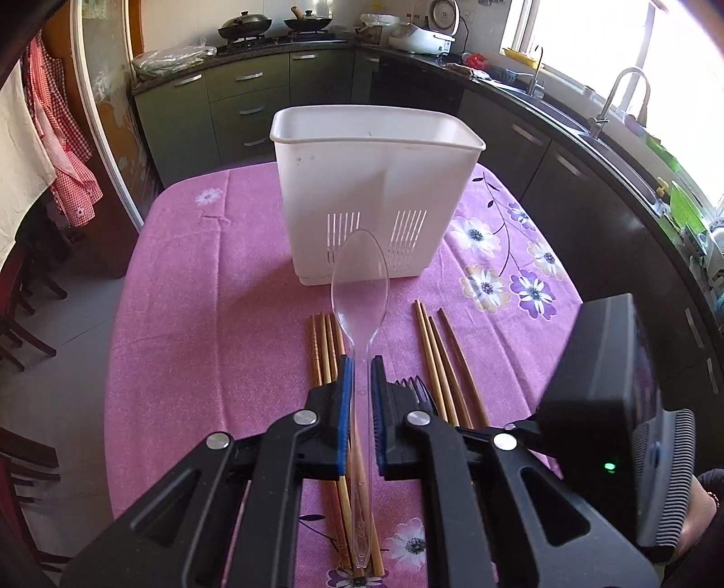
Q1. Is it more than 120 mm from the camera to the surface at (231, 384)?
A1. Yes.

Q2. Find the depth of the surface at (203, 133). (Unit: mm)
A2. 1203

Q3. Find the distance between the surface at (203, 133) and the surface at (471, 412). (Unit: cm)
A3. 173.7

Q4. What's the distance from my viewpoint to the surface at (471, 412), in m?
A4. 0.217

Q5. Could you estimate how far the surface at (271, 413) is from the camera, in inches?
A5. 8.0

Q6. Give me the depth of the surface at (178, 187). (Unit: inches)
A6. 14.0

